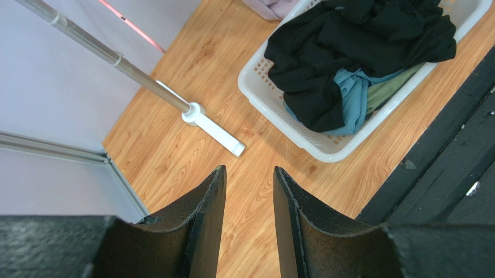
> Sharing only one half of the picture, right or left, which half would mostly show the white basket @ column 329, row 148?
Right
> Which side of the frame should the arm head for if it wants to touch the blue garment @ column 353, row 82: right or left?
Right
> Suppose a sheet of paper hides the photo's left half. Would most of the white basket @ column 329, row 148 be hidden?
No
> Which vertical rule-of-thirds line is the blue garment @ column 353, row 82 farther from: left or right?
Left
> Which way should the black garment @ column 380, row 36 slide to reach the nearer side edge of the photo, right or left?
Right
